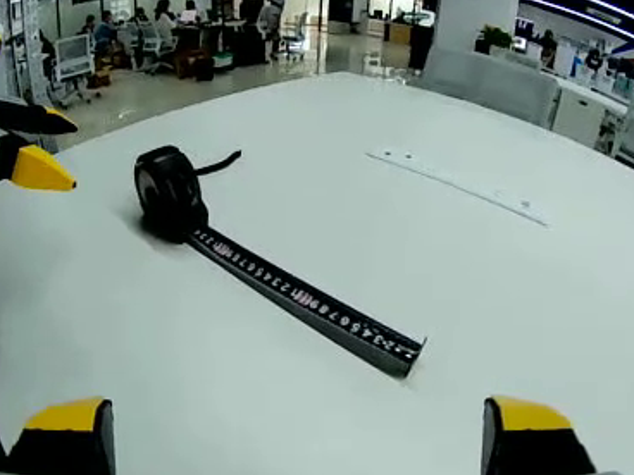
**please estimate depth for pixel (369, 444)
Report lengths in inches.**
Approximately 7.9 inches.

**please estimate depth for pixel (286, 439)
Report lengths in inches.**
Approximately 8.0 inches.

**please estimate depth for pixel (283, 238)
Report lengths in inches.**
Approximately 14.6 inches.

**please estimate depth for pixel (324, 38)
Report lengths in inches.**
Approximately 208.1 inches.

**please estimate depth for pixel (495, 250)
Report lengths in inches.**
Approximately 14.8 inches.

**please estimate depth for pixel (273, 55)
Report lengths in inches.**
Approximately 202.4 inches.

